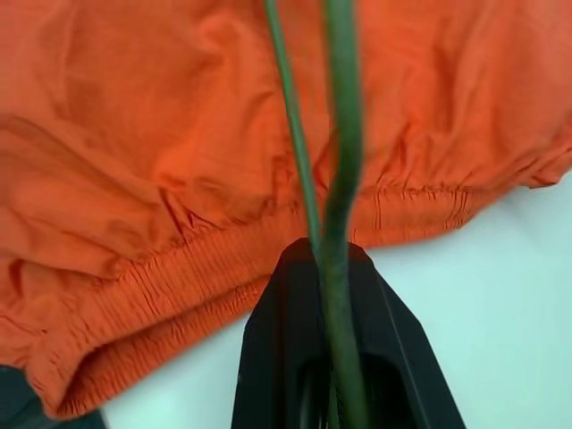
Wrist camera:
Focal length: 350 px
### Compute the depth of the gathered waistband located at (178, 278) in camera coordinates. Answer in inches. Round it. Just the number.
4

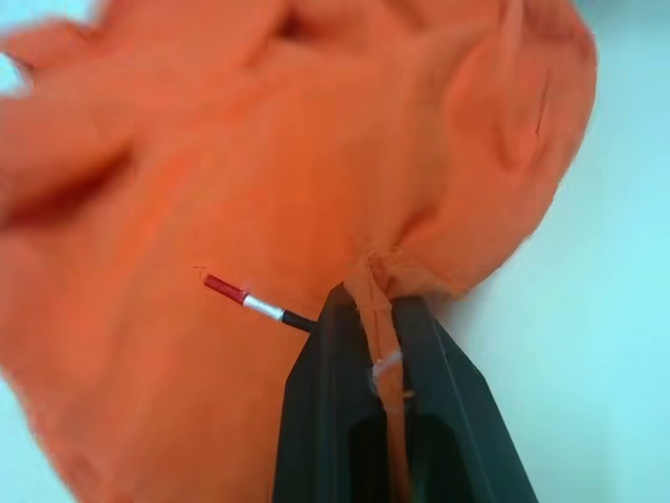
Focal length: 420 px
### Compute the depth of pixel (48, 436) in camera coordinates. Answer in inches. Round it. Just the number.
5

